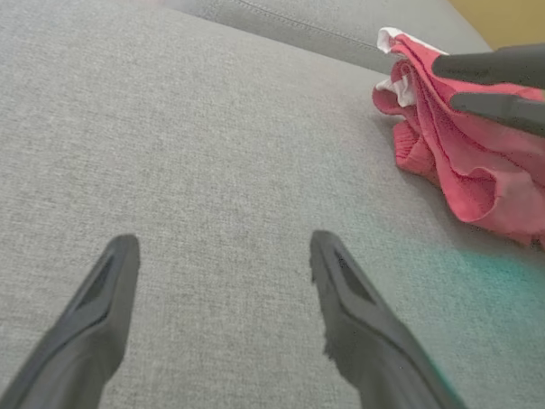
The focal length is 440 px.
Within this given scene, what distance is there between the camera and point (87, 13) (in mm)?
308

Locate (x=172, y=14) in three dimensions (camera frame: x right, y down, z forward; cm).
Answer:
(-8.4, -16.0, 36.4)

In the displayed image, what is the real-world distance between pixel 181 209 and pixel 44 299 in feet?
0.24

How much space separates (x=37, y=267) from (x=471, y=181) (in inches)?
9.25

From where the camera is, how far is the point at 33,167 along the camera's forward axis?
0.616 ft

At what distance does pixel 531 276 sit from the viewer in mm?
274

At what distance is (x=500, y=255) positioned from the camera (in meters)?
0.28

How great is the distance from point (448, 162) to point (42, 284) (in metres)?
0.23

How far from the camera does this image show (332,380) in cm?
17.8

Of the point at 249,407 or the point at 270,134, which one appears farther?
the point at 270,134

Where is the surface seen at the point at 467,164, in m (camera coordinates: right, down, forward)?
(0.114, -0.023, 0.271)

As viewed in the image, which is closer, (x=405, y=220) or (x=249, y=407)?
(x=249, y=407)

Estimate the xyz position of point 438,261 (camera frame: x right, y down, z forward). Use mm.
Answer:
(89, 31, 249)

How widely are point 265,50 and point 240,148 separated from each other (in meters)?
0.16

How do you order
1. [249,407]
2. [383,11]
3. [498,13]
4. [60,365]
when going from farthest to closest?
[498,13]
[383,11]
[249,407]
[60,365]

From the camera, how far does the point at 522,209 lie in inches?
10.58

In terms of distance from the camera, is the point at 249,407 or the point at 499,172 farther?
the point at 499,172

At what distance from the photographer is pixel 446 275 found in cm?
24.4

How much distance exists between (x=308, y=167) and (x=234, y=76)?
0.10 metres

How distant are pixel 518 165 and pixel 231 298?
0.642ft

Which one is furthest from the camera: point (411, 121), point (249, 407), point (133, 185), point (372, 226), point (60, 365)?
point (411, 121)

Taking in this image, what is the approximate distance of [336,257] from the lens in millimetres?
95

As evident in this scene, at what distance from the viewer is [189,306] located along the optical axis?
0.17 metres
